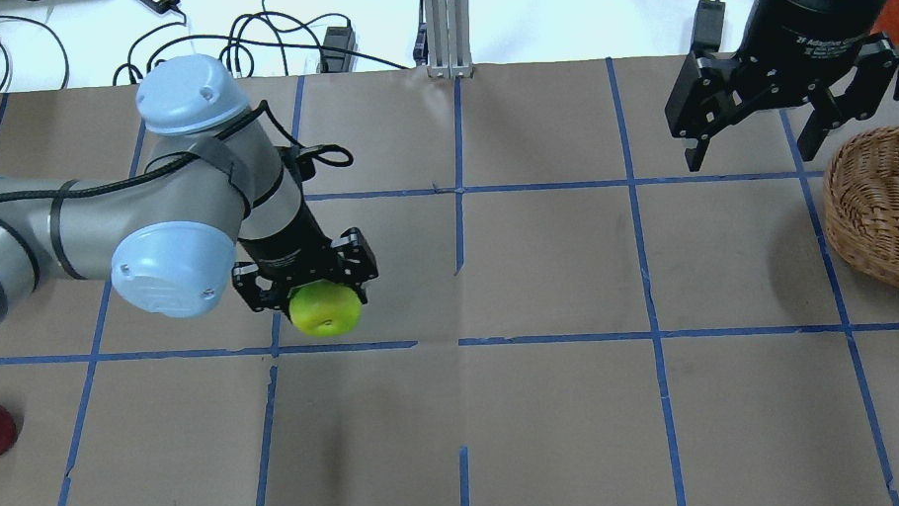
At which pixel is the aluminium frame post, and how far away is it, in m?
(448, 19), 0.967 m
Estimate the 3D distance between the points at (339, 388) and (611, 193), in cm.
46.3
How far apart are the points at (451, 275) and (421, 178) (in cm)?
16.6
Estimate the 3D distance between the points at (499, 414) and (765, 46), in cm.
49.9
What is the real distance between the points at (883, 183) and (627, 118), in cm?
35.3
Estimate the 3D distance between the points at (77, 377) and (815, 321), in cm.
94.7
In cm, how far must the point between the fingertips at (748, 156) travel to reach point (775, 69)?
12.3
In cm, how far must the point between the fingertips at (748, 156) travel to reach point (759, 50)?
13.0
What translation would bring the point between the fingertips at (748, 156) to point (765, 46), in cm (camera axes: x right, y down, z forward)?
-4.3, -3.6, -12.3
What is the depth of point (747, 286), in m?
0.896
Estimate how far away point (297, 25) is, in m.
1.226
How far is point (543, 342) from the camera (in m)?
0.875
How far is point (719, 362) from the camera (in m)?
0.854
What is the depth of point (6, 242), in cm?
47.3
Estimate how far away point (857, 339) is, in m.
0.858
